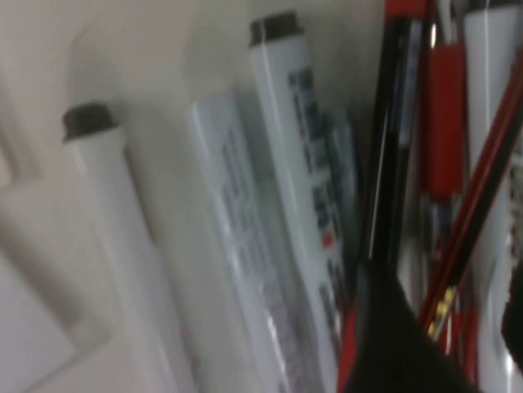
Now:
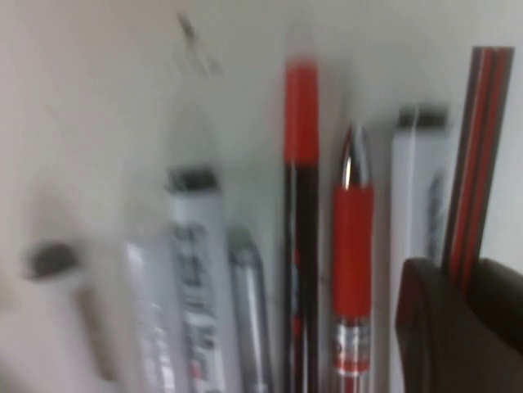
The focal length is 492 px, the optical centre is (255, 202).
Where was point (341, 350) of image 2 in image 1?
moved
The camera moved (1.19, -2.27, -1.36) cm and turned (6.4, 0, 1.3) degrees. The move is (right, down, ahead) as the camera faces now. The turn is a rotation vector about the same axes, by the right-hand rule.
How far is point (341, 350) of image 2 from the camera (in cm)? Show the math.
In image 1: it moved, so can't triangulate
Depth by eye ≈ 17.7 cm
